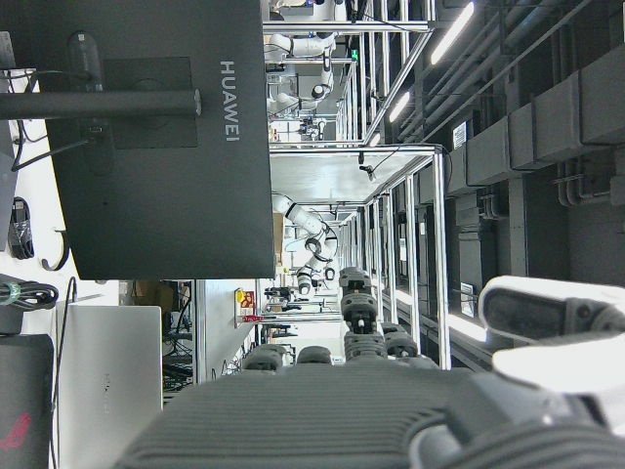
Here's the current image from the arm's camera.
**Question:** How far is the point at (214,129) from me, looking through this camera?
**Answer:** Around 64.8cm.

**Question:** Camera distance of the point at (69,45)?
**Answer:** Depth: 60.3cm.

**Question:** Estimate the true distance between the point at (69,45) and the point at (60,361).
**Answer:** About 49.7cm.

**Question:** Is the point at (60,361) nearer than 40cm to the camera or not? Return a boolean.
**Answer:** False

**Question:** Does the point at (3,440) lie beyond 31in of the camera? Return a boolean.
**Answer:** False

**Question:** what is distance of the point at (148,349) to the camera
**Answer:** Depth: 82.5cm.

